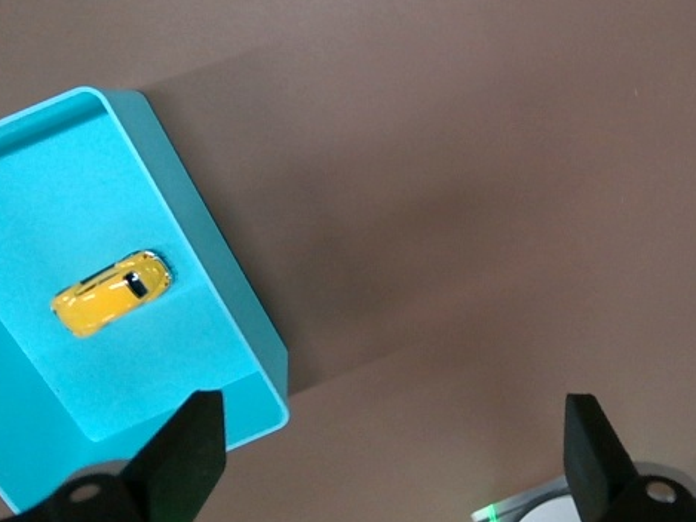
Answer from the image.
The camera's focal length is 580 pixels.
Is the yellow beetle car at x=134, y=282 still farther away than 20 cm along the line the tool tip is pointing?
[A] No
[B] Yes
[B] Yes
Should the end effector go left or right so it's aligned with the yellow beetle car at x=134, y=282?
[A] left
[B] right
[A] left
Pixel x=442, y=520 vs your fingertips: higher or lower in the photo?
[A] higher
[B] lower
[B] lower
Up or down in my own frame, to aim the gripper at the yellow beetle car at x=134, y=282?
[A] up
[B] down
[B] down
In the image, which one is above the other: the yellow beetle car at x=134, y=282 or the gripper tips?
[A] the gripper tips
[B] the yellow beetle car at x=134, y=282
[B] the yellow beetle car at x=134, y=282
